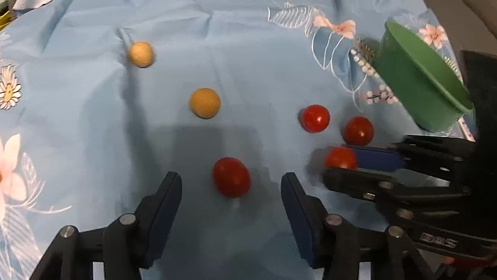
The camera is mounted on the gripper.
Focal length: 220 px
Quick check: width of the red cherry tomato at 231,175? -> 2.4 cm
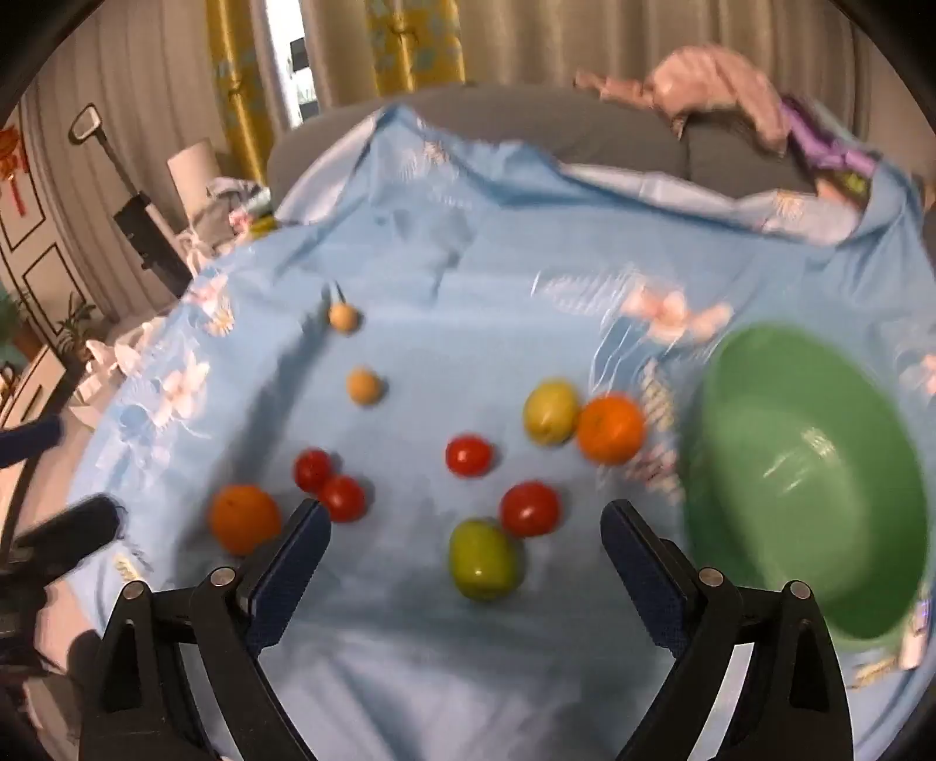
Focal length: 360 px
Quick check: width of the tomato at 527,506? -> 3.1 cm
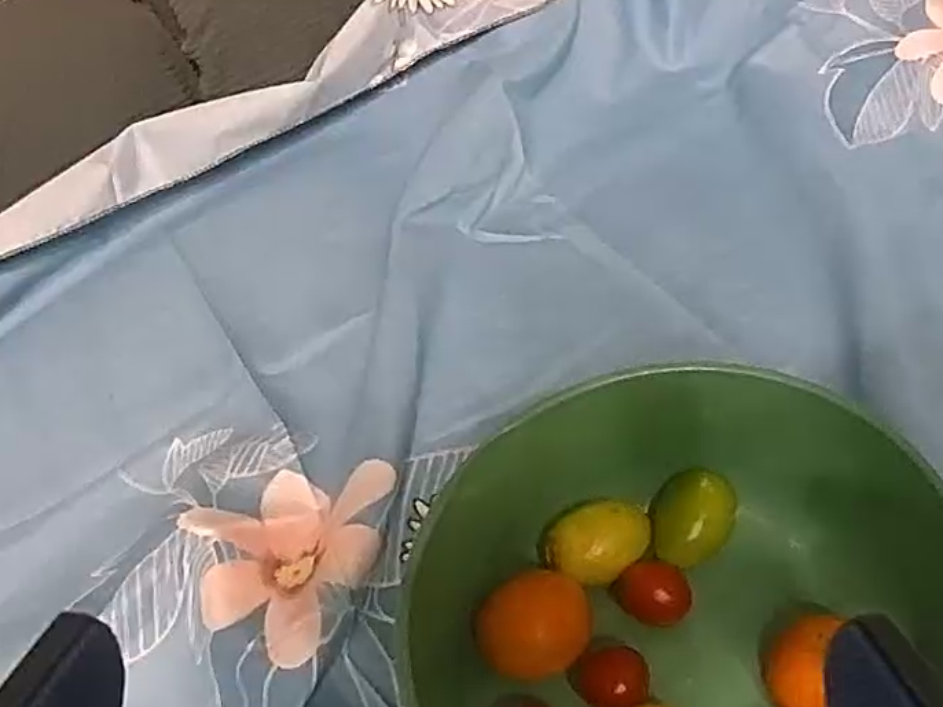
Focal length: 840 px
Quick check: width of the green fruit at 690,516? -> 3.7 cm
